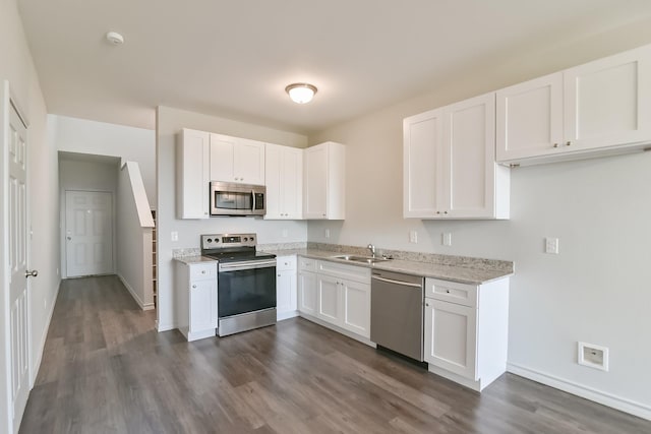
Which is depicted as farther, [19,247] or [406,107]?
[406,107]

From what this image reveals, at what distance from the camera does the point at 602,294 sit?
2311 mm

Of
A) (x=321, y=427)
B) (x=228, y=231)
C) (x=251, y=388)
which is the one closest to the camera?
(x=321, y=427)

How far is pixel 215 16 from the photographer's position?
2119 millimetres

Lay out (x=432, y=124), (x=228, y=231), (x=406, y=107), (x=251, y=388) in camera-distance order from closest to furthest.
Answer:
(x=251, y=388), (x=432, y=124), (x=406, y=107), (x=228, y=231)

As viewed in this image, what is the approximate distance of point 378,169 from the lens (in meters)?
3.94

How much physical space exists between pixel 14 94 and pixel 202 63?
130 cm

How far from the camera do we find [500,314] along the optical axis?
2.70 metres

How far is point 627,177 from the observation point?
2.21m

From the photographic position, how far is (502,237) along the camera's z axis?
9.25ft

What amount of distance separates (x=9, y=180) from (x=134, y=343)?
223 centimetres

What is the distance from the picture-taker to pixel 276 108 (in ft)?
12.7

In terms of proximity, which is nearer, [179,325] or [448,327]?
[448,327]

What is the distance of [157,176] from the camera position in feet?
12.4

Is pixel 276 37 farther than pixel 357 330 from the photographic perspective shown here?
No

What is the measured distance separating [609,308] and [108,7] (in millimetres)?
3998

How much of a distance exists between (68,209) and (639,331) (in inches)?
362

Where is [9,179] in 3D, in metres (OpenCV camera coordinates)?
(-1.89, -0.22, 1.89)

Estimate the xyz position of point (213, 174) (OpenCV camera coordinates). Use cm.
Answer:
(-136, -52, 381)

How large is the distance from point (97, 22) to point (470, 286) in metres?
3.32

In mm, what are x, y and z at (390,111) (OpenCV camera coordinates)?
(775, -1269, 3787)

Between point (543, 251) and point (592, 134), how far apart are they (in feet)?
3.16

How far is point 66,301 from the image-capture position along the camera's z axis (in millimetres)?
5109
